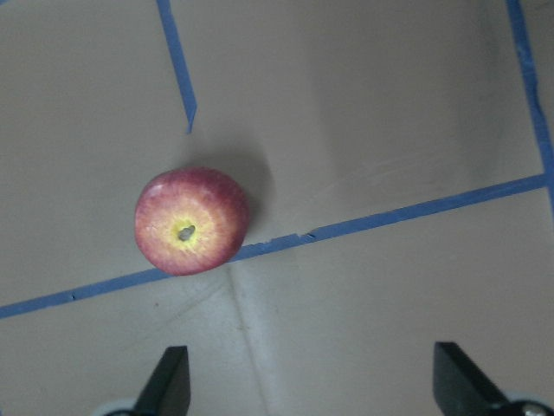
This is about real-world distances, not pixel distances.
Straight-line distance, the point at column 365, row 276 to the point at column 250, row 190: 4 in.
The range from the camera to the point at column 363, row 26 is 11 in.
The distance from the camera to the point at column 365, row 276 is 12 in.
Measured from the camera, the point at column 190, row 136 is 12 in away.
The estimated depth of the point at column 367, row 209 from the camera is 12 in.
